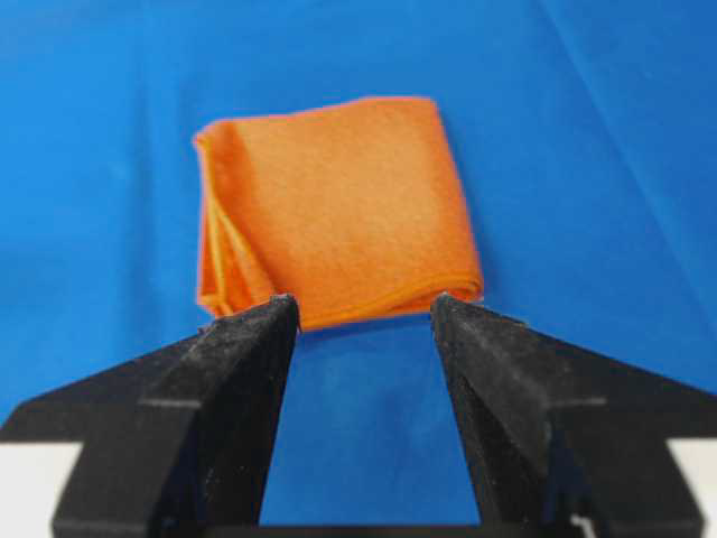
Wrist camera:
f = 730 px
the spot at pixel (529,95) depth estimate (centimeters)	45.0
true distance the spot at pixel (20,149) to the spot at pixel (529,95) (centimeters)	31.4
camera range to the spot at pixel (54,516) (centimeters)	7.7
depth at the spot at pixel (128,211) (centimeters)	41.2
sensor-to-spot at pixel (303,472) distance (centimeters)	32.5
the spot at pixel (20,149) depth value (centimeters)	44.5
